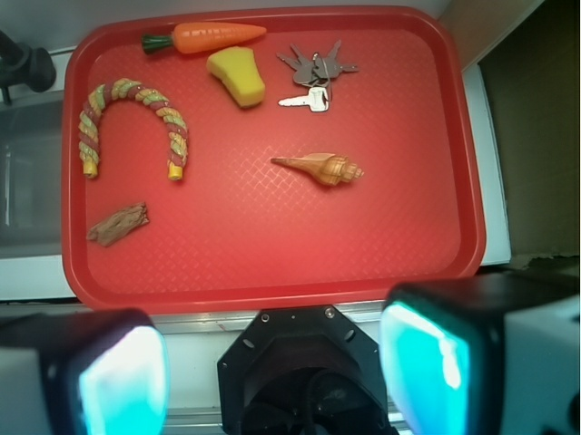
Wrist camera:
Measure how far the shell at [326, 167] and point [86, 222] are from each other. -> About 238 mm
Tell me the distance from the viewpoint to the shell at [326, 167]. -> About 269 mm
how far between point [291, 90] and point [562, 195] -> About 269 mm
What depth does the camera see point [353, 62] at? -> About 308 mm
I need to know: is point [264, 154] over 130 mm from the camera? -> Yes
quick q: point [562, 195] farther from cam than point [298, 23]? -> No
